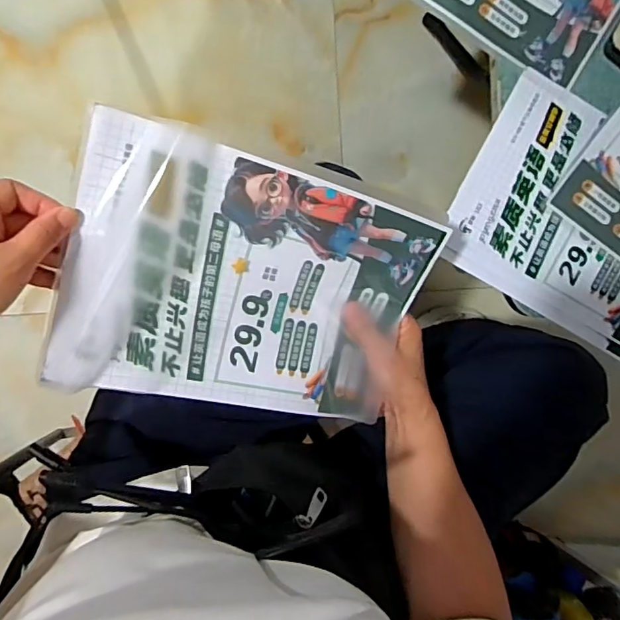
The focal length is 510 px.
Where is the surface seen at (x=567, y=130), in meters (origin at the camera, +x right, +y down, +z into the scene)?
(0.283, -0.197, 0.556)

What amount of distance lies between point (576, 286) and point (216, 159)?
421 millimetres

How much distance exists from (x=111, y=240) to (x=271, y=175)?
0.434ft

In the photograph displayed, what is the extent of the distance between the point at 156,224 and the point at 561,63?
0.47 meters

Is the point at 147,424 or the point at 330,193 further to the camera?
the point at 147,424

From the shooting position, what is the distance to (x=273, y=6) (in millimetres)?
959

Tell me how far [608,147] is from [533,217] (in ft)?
0.35

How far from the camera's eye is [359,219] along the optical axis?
1.417ft

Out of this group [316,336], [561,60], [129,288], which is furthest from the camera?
[561,60]

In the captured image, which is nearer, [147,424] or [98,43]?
[147,424]

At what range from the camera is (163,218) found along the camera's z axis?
38.7 centimetres

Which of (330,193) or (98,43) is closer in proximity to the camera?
(330,193)

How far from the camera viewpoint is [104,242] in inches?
14.87

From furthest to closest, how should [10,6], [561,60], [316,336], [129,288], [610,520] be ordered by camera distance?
[610,520], [10,6], [561,60], [316,336], [129,288]

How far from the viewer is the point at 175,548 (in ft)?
1.04

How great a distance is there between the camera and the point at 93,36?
3.045 ft

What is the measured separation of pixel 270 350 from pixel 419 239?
0.540ft

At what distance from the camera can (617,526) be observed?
111.9cm

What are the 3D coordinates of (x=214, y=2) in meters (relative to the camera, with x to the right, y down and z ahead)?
(-0.180, -0.582, 0.955)

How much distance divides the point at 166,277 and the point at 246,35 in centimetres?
73.9

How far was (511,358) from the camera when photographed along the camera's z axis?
0.56 metres

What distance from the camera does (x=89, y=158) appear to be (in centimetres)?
35.7

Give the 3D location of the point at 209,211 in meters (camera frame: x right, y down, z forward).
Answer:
(-0.079, -0.078, 0.399)
